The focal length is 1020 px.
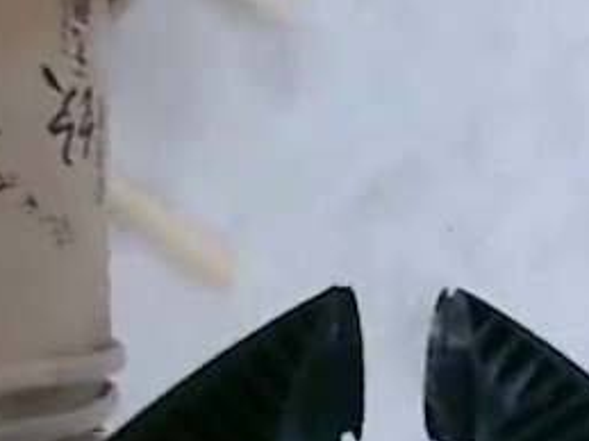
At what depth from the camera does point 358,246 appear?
215 mm

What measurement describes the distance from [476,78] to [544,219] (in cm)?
3.5

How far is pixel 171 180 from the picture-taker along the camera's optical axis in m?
0.204

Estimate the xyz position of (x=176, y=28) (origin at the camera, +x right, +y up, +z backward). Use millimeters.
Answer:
(-23, 37, -204)

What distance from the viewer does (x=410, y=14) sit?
213mm

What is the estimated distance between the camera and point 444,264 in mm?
219

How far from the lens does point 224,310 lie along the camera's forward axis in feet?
0.676

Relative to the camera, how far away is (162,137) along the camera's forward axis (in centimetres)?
20.4

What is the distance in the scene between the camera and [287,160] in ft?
0.688

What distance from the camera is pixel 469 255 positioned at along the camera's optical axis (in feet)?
0.720

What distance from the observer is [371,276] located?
0.706 ft

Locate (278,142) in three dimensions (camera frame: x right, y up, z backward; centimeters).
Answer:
(-0.3, 1.6, -20.9)

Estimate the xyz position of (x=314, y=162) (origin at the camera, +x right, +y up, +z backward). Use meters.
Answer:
(0.004, 0.012, -0.211)
